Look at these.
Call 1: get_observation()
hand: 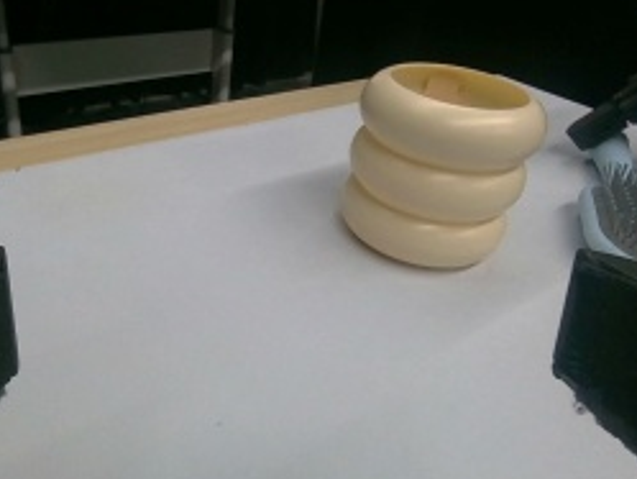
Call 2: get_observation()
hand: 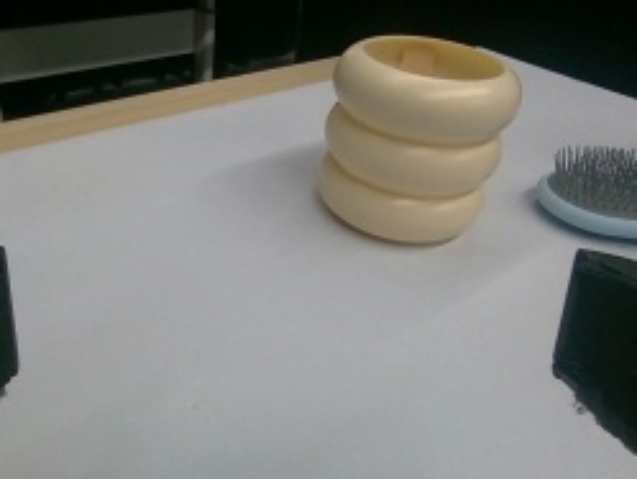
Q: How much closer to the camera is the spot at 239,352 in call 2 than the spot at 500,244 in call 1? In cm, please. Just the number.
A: 13.5
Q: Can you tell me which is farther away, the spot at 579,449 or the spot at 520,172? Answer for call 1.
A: spot at 520,172
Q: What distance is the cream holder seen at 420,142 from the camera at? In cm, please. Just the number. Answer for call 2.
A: 30.0
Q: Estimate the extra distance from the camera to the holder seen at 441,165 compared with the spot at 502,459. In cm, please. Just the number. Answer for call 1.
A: 6.2
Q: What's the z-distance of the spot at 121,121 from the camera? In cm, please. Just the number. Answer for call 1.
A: 49.0
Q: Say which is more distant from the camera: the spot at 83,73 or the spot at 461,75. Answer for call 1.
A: spot at 83,73
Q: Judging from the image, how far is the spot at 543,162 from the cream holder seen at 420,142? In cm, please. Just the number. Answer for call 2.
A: 21.0
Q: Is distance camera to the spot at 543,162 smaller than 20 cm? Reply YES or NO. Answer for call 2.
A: NO
